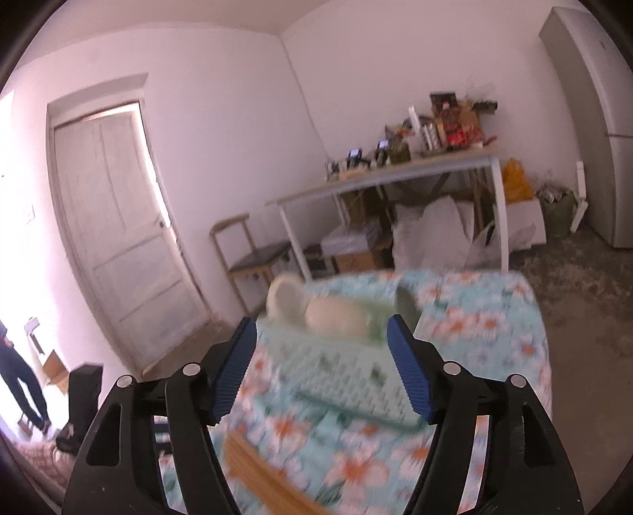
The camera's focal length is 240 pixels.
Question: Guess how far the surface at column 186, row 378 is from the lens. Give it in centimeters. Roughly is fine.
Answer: Roughly 6 centimeters.

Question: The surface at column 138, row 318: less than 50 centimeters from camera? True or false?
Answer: False

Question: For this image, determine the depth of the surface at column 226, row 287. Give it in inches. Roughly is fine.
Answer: 64 inches from the camera.

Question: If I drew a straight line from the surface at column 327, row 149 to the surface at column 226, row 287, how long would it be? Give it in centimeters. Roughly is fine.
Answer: They're about 166 centimeters apart.

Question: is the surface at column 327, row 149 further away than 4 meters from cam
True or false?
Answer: False

